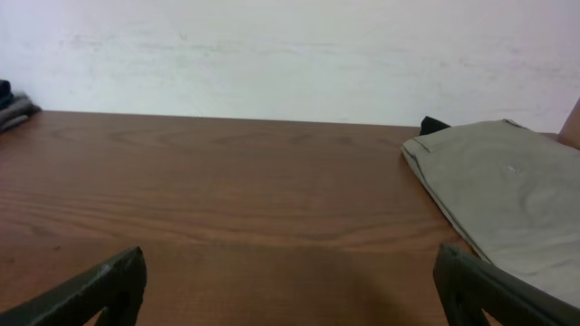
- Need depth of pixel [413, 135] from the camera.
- approximately 0.578 meters
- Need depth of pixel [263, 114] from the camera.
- approximately 0.589 meters
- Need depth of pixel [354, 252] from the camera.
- approximately 0.317 meters
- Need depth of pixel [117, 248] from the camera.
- approximately 0.308 meters
